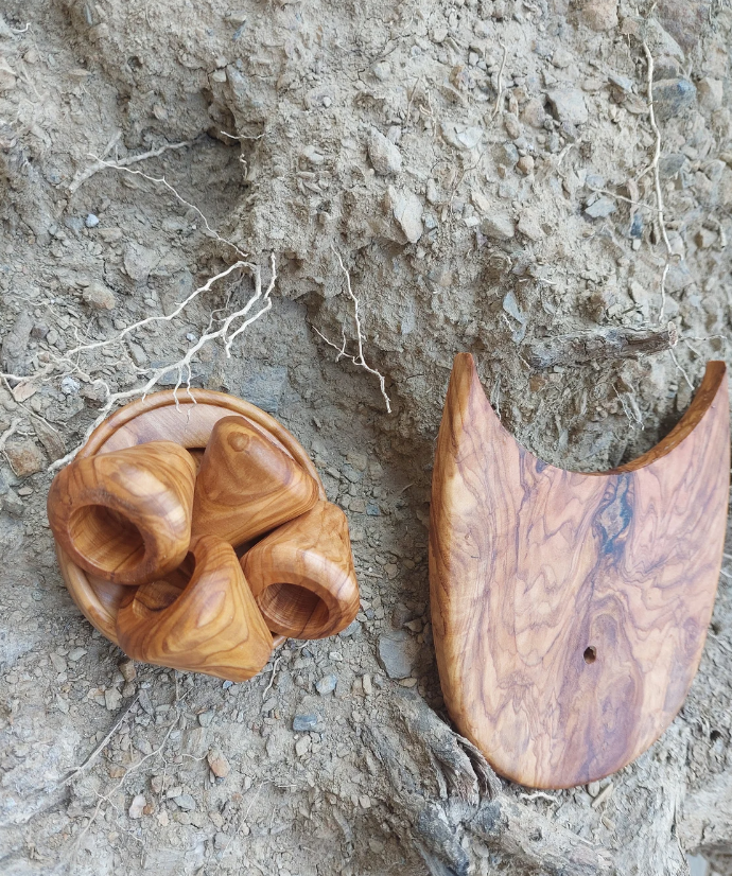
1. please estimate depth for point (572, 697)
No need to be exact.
Its depth is about 47 centimeters.
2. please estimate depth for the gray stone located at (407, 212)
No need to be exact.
Its depth is about 47 centimeters.
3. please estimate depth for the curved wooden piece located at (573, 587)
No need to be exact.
Its depth is about 48 centimeters.
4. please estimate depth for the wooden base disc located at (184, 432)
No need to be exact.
Its depth is about 44 centimeters.
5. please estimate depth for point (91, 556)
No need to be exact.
Its depth is about 40 centimeters.
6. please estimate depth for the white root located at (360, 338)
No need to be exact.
Its depth is about 49 centimeters.
